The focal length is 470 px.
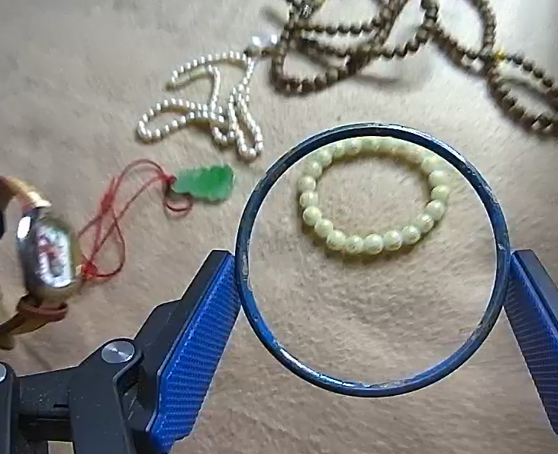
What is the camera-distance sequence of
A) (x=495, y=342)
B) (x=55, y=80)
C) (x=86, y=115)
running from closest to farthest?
(x=495, y=342) → (x=86, y=115) → (x=55, y=80)

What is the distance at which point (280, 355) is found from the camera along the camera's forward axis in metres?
0.119

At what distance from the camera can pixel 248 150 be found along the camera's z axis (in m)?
0.218

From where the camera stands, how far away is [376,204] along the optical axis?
194mm

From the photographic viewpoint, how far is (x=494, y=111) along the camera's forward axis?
19.9cm

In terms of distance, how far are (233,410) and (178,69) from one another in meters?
0.183

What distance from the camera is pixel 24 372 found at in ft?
0.650

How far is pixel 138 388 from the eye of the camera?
3.12 inches

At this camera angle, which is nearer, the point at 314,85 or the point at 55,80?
the point at 314,85

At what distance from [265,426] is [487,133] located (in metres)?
0.158

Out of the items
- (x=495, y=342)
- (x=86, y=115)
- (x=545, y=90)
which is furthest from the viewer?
(x=86, y=115)

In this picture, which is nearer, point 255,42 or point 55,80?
point 255,42

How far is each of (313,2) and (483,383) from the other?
0.730 feet

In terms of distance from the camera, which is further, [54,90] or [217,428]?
[54,90]

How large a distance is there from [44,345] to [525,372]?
0.677ft

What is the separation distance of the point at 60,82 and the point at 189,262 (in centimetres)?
16.6

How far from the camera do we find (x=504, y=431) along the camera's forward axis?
5.72 inches

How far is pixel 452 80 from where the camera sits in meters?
0.213

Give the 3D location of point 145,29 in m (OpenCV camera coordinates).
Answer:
(-0.092, -0.124, 0.282)

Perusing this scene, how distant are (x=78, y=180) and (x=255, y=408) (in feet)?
0.484

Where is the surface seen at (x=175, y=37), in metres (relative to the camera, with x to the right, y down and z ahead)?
(-0.068, -0.113, 0.271)

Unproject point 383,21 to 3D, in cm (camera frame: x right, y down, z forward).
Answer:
(5.4, -11.0, 23.0)

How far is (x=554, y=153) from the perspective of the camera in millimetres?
183
